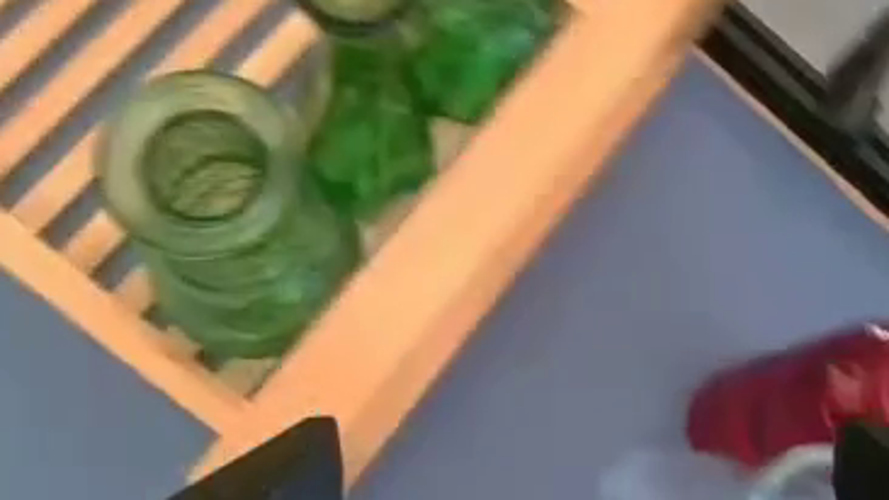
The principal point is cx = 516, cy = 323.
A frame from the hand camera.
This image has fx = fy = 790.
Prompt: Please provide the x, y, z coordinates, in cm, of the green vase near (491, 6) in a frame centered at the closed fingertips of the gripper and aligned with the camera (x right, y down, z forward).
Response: (-1.8, -14.0, 19.5)

